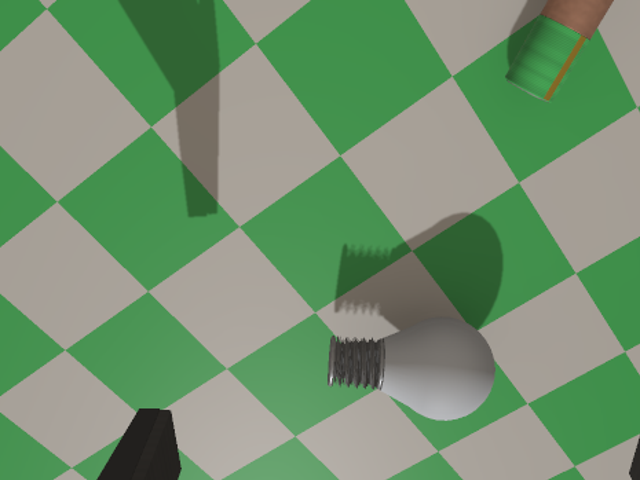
Prompt: Looking at this frame, how far are the fingertips from the bulb located at (420, 366)? (in cm) Format: JSON
Response: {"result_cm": 1.7}

Prompt: How much reach is still needed along the approach axis to get level with pixel (47, 277)? (in cm) Format: JSON
Response: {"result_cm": 3.3}

Prompt: Is the gripper's aim off pixel (47, 277) by no more than 4 centimeters? Format: JSON
Response: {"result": false}

Prompt: Sideways and up-down adjustment to point the claw at pixel (270, 110)? (in cm) Format: JSON Use signs: + is right and up.
Response: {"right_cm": -2.8, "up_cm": 5.7}

Prompt: Gripper needs to face pixel (75, 259). What's the shift across and up/down? (in cm) Format: JSON Use signs: + is right and up.
Response: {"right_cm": -7.4, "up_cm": 2.3}

